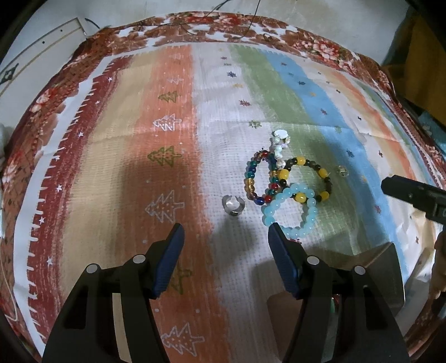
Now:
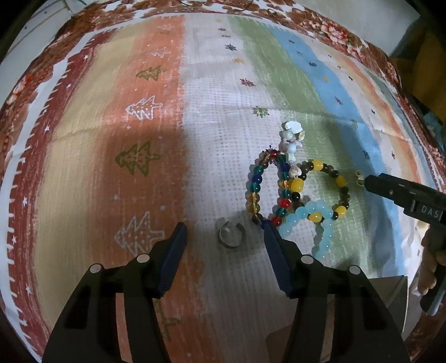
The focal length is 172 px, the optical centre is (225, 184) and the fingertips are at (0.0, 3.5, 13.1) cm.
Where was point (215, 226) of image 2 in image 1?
[221, 201]
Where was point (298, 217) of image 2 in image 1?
[285, 195]
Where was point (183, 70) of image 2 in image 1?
[195, 95]
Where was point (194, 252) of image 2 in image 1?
[206, 217]
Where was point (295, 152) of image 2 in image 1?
[282, 152]
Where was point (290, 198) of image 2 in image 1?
[279, 183]
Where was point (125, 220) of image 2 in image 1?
[155, 197]
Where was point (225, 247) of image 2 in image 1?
[229, 214]
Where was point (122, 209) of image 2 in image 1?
[153, 189]
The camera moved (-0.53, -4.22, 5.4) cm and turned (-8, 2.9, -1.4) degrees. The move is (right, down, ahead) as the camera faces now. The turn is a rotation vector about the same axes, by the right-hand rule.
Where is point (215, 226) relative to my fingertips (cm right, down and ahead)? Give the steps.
In image 1: (221, 201)
Lens distortion: small
Without the rotation = (221, 201) rotated by (8, -2.9, 1.4) degrees = (212, 177)
Parallax in y = 177 - 226 = -49 px
Pixels from centre = 177 - 184 = -7 px
Depth = (focal length · move down - pixels from centre · move ahead) / parallax = (172 · (-4.22) - (-7) · 5.4) / (-49) = (-725.84 - (-37.8)) / (-49) = -688.04 / (-49) = 14.0 cm
Right of the camera = (x - centre x) · depth / focal length = (215 - 225) · 14.0 / 172 = -0.8 cm
Down from the camera = (y - centre y) · depth / focal length = (226 - 184) · 14.0 / 172 = 3.4 cm
Offset = (right, down, depth) - fingertips = (-0.8, 3.4, 14.0) - (0.0, 3.5, 13.1) = (-0.8, -0.1, 0.9) cm
Between the fingers? maybe
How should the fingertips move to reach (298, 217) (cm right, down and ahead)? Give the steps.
In image 1: (285, 195)
Lens distortion: small
Without the rotation = (285, 195) rotated by (8, -2.9, 1.4) degrees = (275, 172)
Parallax in y = 172 - 217 = -45 px
Pixels from centre = 172 - 184 = -12 px
Depth = (focal length · move down - pixels from centre · move ahead) / parallax = (172 · (-4.22) - (-12) · 5.4) / (-45) = (-725.84 - (-64.8)) / (-45) = -661.04 / (-45) = 14.7 cm
Right of the camera ≈ 6.7 cm
Down from the camera ≈ 3.0 cm
Offset = (right, down, depth) - fingertips = (6.7, 3.0, 14.7) - (0.0, 3.5, 13.1) = (6.7, -0.5, 1.6) cm
Between the fingers? no
